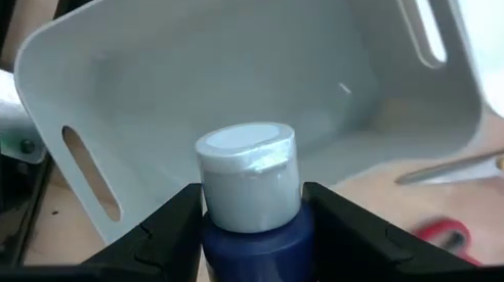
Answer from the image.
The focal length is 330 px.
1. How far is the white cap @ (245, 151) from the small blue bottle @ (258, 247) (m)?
Roughly 0.023 metres.
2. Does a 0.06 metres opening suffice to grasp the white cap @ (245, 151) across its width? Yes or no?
yes
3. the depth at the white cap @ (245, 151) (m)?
Roughly 0.077 metres.
